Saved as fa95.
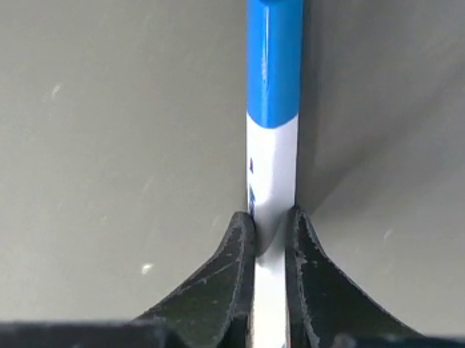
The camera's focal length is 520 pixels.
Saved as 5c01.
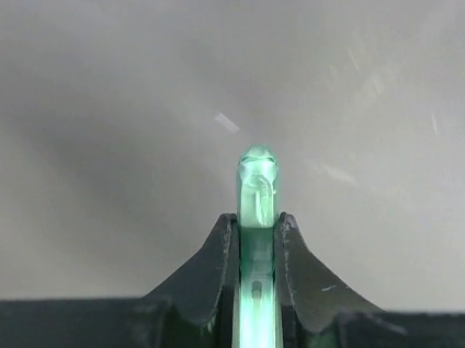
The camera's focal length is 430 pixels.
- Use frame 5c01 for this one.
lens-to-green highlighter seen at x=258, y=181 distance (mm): 124
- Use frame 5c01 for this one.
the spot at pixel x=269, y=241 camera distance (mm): 127
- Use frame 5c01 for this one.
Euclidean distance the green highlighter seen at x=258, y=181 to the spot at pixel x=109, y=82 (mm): 104
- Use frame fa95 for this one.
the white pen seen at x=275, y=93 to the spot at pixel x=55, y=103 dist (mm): 64
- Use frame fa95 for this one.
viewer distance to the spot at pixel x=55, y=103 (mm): 147
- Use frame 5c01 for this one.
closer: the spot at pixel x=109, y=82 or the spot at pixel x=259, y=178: spot at pixel x=259, y=178
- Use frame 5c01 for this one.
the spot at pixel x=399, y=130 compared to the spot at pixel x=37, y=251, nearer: spot at pixel x=399, y=130
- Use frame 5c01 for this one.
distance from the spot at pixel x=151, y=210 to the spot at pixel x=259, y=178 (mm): 108
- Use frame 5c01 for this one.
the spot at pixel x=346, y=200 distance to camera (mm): 207
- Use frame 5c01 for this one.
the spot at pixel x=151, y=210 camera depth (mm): 219
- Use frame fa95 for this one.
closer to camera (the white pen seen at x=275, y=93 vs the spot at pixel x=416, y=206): white pen seen at x=275, y=93
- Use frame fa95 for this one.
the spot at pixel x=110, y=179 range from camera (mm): 159
